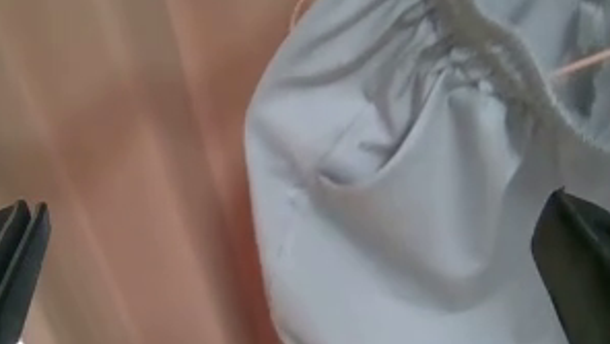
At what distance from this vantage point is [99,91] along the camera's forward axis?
1.662ft

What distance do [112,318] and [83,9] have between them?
0.270m

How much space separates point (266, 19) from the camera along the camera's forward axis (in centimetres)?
56.9

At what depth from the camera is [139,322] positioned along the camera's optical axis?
1.978 ft

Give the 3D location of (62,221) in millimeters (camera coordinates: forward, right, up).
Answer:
(526, -196, -40)

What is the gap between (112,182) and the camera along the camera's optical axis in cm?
53.9

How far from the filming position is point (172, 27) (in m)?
0.522

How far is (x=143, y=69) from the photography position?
52.1 centimetres

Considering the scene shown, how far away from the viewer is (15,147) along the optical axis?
1.586ft

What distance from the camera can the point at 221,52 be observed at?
0.555m

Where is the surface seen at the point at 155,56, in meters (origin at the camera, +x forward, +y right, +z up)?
(0.522, -0.116, 0.089)

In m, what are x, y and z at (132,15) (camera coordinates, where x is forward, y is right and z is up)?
(0.500, -0.127, 0.115)

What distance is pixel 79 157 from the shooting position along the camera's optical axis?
515 millimetres
